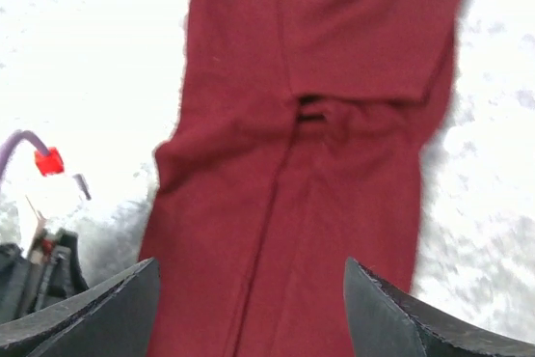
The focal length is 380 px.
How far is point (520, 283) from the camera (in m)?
0.268
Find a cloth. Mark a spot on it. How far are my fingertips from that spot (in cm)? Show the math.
Where the fingertips would meet: at (249, 269), depth ≈ 14.9 cm
Cloth: at (316, 93), depth ≈ 31.5 cm
Forward = object depth - fingertip depth = 31.5 - 14.9 = 16.6 cm
Right of the fingertips ≈ 5.0 cm
Down from the fingertips ≈ -12.6 cm
Distance = √(forward² + right² + down²) = √(16.6² + 5.0² + (-12.6)²) = 21.4 cm
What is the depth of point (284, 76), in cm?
32.9
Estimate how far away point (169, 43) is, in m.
0.383
